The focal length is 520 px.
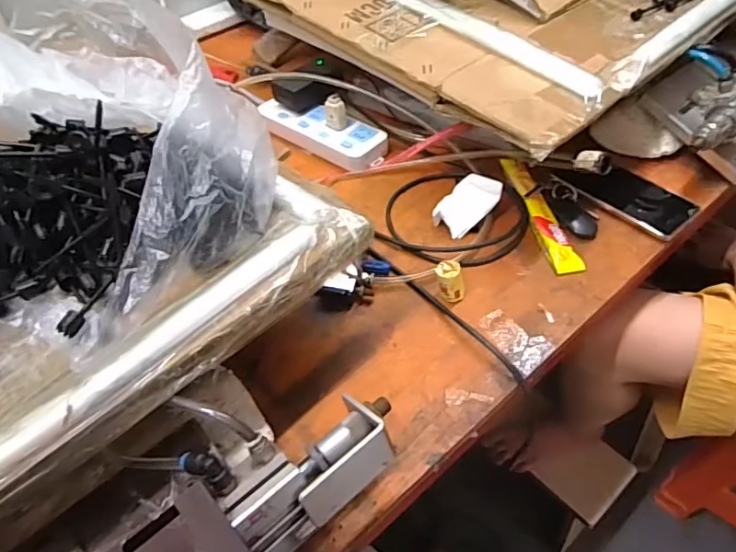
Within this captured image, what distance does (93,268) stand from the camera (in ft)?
1.383

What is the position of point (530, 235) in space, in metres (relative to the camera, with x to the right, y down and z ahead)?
(0.190, -0.047, 0.612)

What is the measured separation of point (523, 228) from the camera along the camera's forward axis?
0.622 meters

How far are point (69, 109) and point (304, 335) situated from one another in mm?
294

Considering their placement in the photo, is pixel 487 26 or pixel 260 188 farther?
pixel 487 26

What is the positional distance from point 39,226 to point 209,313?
0.164 metres

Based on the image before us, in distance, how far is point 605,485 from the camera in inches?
38.65

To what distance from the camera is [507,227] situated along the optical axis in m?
0.620

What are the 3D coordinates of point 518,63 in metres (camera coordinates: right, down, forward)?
(0.173, -0.244, 0.605)

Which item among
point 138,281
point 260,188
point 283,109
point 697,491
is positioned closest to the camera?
point 138,281

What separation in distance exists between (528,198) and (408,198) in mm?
147

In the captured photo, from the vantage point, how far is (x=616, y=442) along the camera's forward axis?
112.1 cm

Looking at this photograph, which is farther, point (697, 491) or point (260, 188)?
point (697, 491)

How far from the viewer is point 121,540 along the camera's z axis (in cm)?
37.3

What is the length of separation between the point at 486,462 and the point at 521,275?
0.665 m

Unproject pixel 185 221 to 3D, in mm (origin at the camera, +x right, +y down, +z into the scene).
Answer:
(-124, -37, 361)

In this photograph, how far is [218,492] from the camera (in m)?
0.342

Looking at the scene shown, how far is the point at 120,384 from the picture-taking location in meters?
0.350

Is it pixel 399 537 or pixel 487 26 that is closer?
pixel 487 26

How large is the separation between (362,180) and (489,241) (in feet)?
0.624

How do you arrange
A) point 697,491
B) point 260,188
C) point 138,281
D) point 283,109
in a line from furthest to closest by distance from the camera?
point 697,491, point 283,109, point 260,188, point 138,281

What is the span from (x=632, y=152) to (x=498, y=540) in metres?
0.807

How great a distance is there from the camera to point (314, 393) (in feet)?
1.635
